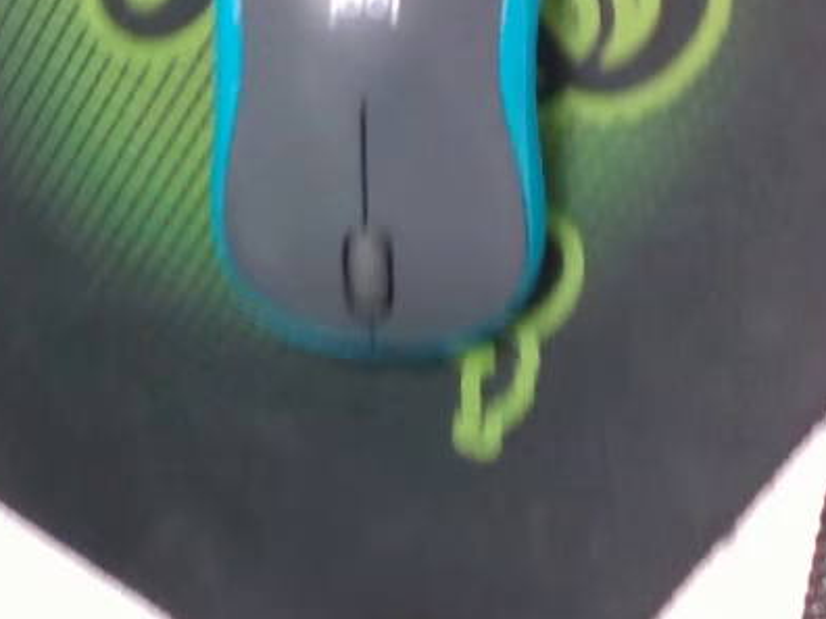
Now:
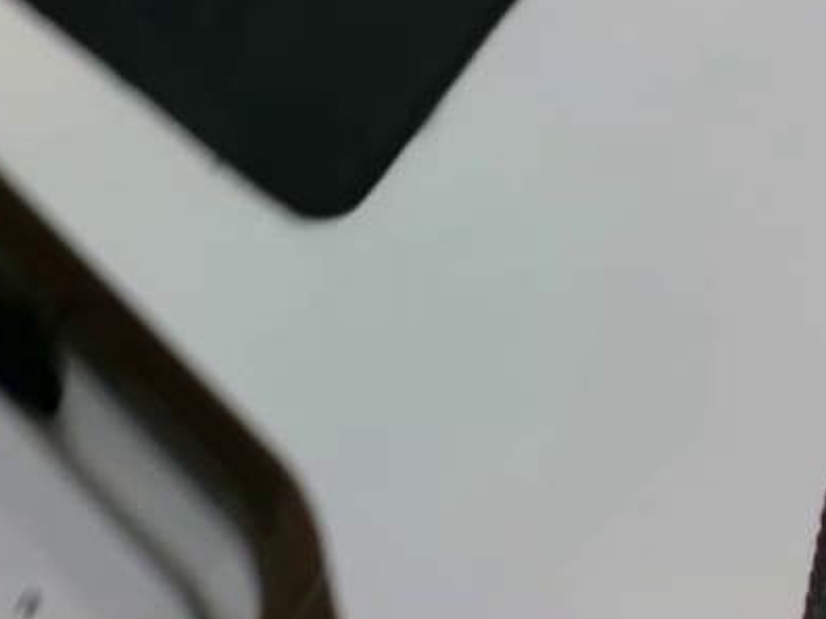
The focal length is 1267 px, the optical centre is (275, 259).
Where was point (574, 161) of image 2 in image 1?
out of view
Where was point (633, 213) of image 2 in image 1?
out of view
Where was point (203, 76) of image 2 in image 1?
out of view
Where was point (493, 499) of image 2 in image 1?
out of view
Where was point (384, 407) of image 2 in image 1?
out of view
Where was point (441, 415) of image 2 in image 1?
out of view
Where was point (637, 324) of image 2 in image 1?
out of view
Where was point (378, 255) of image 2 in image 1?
out of view
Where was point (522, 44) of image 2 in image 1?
[732, 615]
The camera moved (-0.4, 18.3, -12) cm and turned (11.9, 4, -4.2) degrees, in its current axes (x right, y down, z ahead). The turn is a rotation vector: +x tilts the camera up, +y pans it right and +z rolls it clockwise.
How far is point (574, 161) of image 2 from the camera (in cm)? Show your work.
Match in image 1: out of view, so can't triangulate
Depth by eye ~ 34.8 cm
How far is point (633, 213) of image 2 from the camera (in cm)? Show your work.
Match in image 1: out of view, so can't triangulate
Depth by eye ~ 34.6 cm
